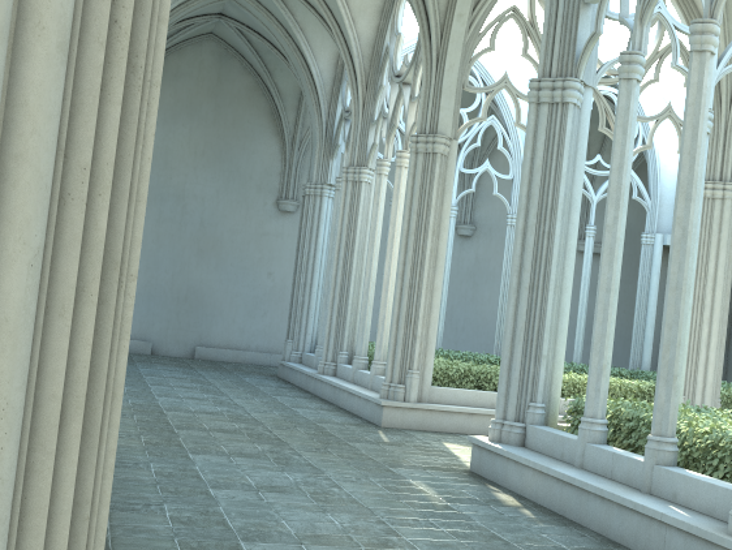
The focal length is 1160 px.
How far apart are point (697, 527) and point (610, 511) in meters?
1.39

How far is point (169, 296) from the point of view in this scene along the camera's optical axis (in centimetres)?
2791

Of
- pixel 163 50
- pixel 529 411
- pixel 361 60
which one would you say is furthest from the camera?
pixel 361 60

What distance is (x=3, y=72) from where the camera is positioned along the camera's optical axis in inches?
86.5

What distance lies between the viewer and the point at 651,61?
56.0ft

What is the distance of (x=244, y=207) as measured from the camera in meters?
28.3

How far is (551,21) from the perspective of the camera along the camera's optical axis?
11738 mm

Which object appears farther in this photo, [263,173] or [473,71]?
[263,173]

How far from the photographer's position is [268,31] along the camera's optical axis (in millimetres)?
24305

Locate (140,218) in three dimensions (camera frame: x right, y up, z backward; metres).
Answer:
(-0.48, 0.12, -2.49)

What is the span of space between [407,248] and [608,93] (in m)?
11.7

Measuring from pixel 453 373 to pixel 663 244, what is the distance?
11.0 m

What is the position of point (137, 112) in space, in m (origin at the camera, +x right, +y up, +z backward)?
(-0.48, 0.34, -2.46)

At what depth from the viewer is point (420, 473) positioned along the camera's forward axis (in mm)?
11291

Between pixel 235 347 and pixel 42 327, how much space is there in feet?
85.6

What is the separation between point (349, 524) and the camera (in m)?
8.19

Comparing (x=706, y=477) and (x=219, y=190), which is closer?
(x=706, y=477)

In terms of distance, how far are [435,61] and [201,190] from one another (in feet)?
42.6

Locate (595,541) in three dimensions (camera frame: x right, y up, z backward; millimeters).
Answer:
(1706, -1979, -8465)

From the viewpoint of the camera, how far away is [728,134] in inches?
675

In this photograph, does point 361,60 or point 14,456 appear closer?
point 14,456

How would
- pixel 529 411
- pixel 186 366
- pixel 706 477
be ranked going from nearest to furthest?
1. pixel 706 477
2. pixel 529 411
3. pixel 186 366

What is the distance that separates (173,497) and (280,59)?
17850 mm
